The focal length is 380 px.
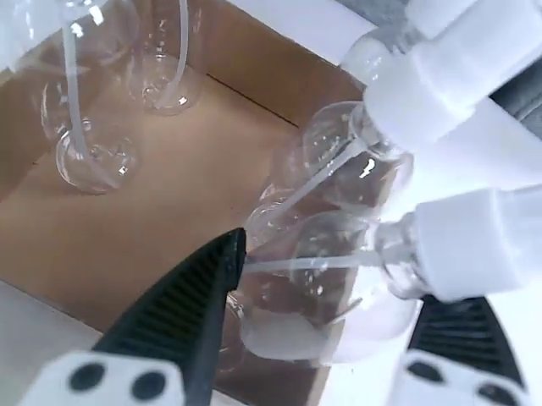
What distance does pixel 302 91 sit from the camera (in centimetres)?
22.9

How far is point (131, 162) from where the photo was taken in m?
0.209

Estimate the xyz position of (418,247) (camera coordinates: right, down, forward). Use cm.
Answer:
(3.6, 1.1, 9.8)

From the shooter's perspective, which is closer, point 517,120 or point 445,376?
point 445,376

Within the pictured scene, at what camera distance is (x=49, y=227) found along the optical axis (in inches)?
7.18

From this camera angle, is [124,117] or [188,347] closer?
[188,347]

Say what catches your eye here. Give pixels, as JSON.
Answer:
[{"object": "tilted bottle", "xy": [327, 317]}]

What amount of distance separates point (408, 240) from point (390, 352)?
0.119 metres

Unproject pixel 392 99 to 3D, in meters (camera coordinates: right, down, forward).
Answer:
(0.028, -0.026, 0.095)

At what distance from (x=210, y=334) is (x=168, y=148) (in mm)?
147

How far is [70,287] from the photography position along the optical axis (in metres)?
0.174

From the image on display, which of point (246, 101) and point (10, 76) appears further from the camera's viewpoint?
point (246, 101)

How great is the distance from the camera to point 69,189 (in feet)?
0.630

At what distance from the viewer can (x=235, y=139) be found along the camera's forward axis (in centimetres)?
23.6

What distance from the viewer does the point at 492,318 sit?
0.093 metres

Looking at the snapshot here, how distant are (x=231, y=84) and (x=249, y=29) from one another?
1.62 inches

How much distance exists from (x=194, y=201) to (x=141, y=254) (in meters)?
0.040

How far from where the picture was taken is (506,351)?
0.279ft
